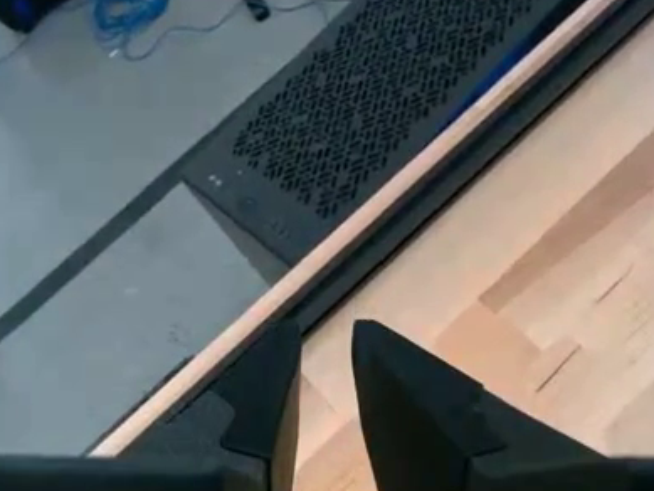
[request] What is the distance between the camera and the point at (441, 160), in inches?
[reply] 13.7
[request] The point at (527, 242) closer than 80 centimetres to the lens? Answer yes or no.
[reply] yes
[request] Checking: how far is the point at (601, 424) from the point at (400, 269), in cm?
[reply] 13.0
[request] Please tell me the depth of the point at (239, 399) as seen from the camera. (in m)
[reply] 0.070
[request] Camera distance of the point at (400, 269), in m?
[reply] 0.336
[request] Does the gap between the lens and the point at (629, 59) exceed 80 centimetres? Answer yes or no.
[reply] no
